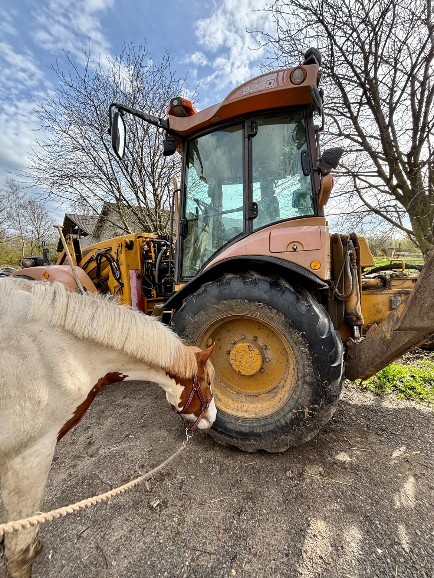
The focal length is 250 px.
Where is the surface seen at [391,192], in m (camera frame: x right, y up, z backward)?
(4.15, 2.30, -5.93)

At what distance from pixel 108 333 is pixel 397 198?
278 inches

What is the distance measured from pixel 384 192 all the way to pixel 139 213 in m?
7.30

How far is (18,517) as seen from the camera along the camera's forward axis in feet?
4.09

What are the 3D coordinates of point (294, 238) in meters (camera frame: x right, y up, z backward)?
(0.58, 0.38, -1.88)

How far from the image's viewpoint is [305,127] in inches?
82.8

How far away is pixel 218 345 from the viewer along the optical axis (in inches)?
87.0

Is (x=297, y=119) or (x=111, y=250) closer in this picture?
(x=297, y=119)

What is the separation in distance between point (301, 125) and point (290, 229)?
3.14ft

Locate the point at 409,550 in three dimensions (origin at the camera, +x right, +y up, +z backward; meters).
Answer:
(0.97, -1.32, -1.26)

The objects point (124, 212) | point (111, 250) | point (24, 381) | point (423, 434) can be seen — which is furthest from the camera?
point (124, 212)

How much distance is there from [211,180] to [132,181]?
7087 millimetres

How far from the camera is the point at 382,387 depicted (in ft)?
9.27

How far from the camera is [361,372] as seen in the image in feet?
6.66

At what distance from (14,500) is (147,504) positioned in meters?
0.73

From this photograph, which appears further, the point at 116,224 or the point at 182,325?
the point at 116,224

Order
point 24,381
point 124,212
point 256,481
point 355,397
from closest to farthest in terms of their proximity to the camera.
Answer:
point 24,381 → point 256,481 → point 355,397 → point 124,212

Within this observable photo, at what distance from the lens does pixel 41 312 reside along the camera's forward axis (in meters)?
1.36

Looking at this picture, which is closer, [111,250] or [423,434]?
[423,434]

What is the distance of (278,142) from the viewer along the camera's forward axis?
2168 millimetres

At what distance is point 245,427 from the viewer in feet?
6.20

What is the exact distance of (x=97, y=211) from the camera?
8633mm

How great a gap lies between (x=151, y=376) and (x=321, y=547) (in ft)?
4.23
